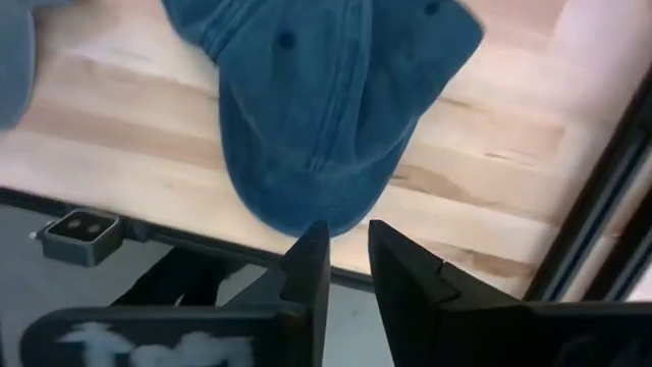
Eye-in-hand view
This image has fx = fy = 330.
1. For this image, determine the depth of the surface at x=103, y=178. Tell me briefly.
Close to 0.318 meters.
2. How far is the surface at x=497, y=200 from where the picture was taken? Answer in a sentence.
I'd say 0.306 meters.
3. Compute the depth of the surface at x=539, y=259 in camera coordinates. Answer in a sentence.
That's 0.324 meters.
4. the depth at the surface at x=555, y=94? Tell me briefly.
Roughly 0.272 meters.
5. How far is the surface at x=497, y=200 located from the surface at x=251, y=84? Tell me briefly.
roughly 0.240 meters
6. How far is the surface at x=539, y=259 to the surface at x=305, y=113? Tell me briefly.
Looks like 0.272 meters.
7. Which one is more distant from the lens: the surface at x=251, y=84 or the surface at x=618, y=227? Answer in a sentence.
It would be the surface at x=618, y=227.
8. Estimate depth: the surface at x=305, y=113. Tell me briefly.
Around 0.234 meters.
